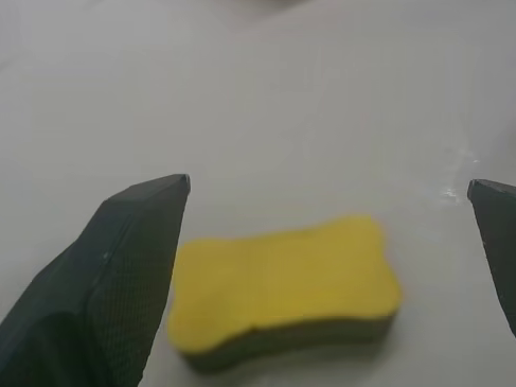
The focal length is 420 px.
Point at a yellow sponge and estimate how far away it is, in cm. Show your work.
Location: (283, 285)
Opposite edges: (270, 233), (291, 348)
Size in pixels = sqrt((291 - 270)^2 + (348 - 233)^2) = 117 px
Actual size: about 3.5 cm
Depth = focal length * actual size / size in pixels = 420 * 3.5 / 117 = 12.6 cm
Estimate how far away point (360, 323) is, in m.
0.120
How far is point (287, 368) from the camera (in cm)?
11.8
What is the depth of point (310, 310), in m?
0.120
